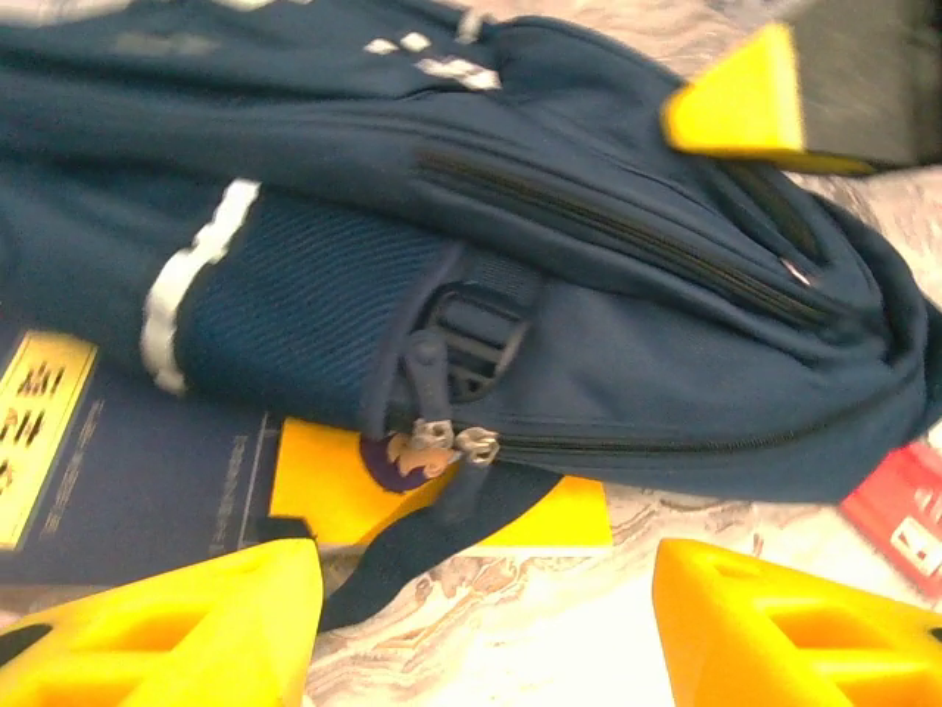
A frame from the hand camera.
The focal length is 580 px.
**Question:** If an object at the centre and the red carton seen at column 894, row 507 were listed from left to right, would the red carton seen at column 894, row 507 be listed after or before the centre object?
**Answer:** After.

**Question:** Pulling the red carton seen at column 894, row 507 to centre it in the picture: is the leading edge its left or right side?
**Answer:** Left.

